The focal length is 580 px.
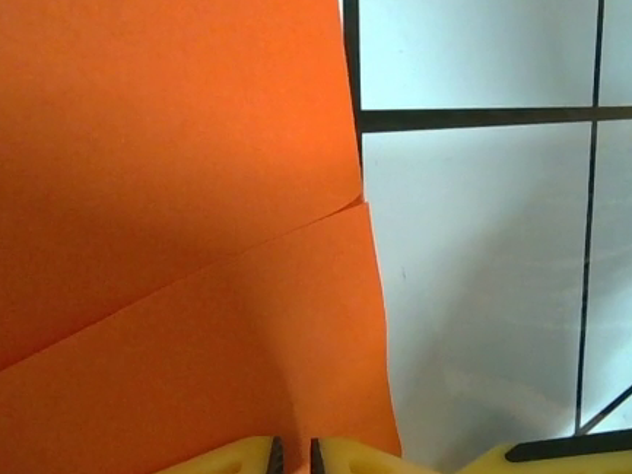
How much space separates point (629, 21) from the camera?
179mm

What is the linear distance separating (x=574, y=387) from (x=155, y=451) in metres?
0.14

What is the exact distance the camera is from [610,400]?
0.20 metres

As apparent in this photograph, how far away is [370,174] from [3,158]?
6.2cm

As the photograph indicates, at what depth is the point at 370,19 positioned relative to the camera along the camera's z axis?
101 mm

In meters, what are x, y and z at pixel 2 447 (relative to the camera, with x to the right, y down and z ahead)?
(-0.037, 0.025, 0.065)

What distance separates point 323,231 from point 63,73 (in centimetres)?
4.7

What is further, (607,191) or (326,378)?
(607,191)

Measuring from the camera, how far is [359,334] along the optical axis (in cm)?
10.7

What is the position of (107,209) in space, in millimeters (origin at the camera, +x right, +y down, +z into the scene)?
(-27, -4, 72)

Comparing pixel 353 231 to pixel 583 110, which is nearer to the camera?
pixel 353 231

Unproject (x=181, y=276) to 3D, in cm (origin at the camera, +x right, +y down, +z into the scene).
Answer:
(-1.9, 0.6, 8.1)

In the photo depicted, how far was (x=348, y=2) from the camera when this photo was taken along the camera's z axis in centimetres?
9.7

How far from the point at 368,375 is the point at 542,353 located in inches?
2.92

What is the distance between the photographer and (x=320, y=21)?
94 mm

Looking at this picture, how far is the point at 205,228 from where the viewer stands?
8.3cm

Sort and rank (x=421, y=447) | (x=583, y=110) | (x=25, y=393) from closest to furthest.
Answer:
1. (x=25, y=393)
2. (x=421, y=447)
3. (x=583, y=110)

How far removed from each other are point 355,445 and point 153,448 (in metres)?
0.03

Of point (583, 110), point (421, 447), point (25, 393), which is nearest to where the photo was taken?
point (25, 393)

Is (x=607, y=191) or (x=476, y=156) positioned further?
(x=607, y=191)

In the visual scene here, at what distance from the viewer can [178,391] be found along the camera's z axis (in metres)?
0.08

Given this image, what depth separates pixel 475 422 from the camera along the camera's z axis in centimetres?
14.1

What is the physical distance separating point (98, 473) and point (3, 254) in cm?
3.1
